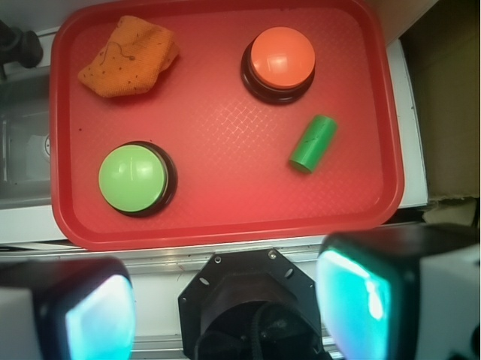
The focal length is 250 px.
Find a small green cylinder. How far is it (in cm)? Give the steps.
Position in the image: (313, 143)
Edges: (298, 170), (329, 117)
Size in the image = √((329 − 298)² + (170 − 117)²) = 61 px
Real size ≈ 6.9 cm
Distance from the camera = focal length × real size / size in the image = 250 × 6.9 / 61 = 28.3 cm
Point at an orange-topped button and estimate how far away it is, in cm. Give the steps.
Position in the image: (282, 61)
Edges: (250, 54), (314, 61)
Size in the image = √((314 − 250)² + (61 − 54)²) = 64 px
Real size ≈ 7.1 cm
Distance from the camera = focal length × real size / size in the image = 250 × 7.1 / 64 = 27.7 cm
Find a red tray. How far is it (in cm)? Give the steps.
Position in the image: (226, 217)
Edges: (50, 129), (394, 108)
Size in the image = √((394 − 50)² + (129 − 108)²) = 345 px
Real size ≈ 41.4 cm
Distance from the camera = focal length × real size / size in the image = 250 × 41.4 / 345 = 30.0 cm
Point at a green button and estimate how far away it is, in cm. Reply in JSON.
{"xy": [134, 179], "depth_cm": 25.8}
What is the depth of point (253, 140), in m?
0.30
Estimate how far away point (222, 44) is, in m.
0.30
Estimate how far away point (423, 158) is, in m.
0.30
